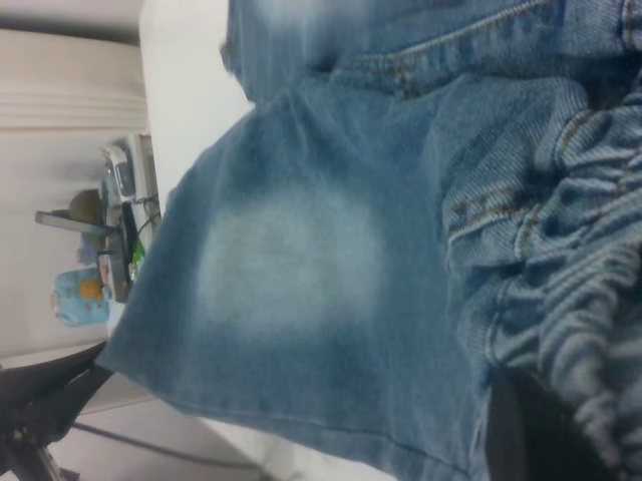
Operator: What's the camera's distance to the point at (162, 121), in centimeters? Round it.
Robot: 85
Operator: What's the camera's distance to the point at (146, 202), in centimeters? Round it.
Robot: 166
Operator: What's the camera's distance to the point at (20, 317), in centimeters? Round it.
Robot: 277
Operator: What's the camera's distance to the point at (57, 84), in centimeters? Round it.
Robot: 94
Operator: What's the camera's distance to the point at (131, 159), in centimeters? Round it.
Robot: 170
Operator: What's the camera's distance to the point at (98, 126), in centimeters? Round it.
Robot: 101
